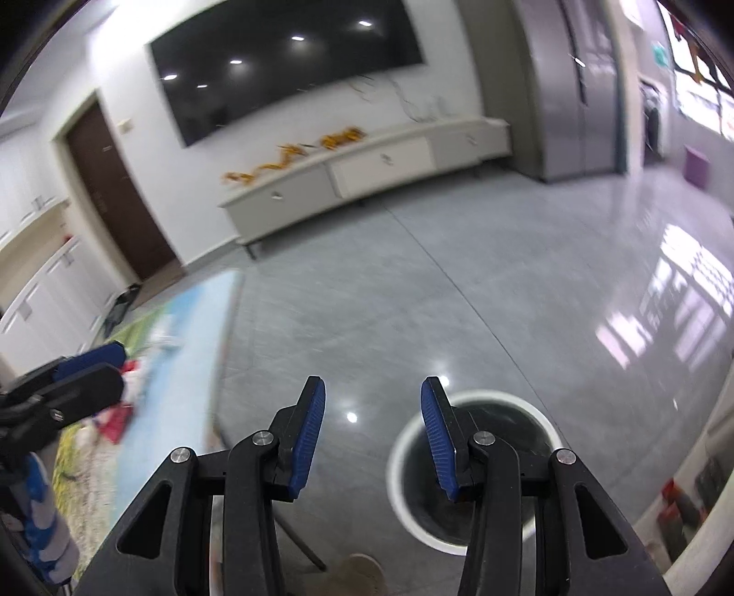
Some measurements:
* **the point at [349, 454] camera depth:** 25.2 inches
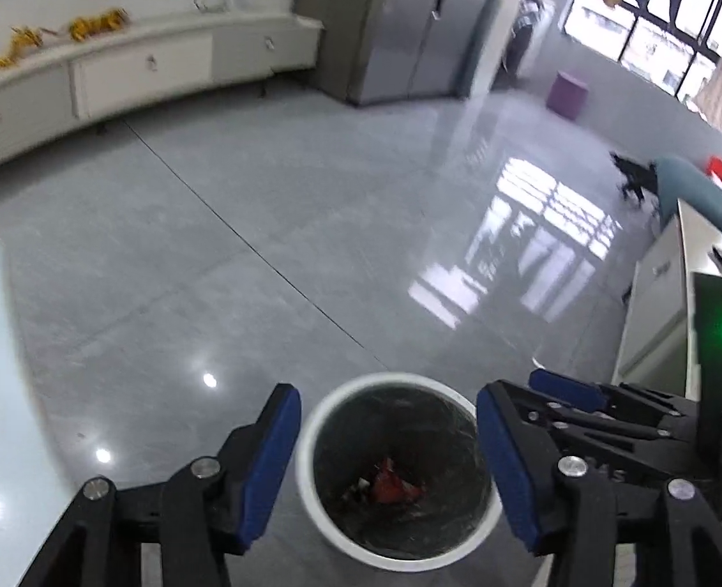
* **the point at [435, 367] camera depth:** 32.8 inches
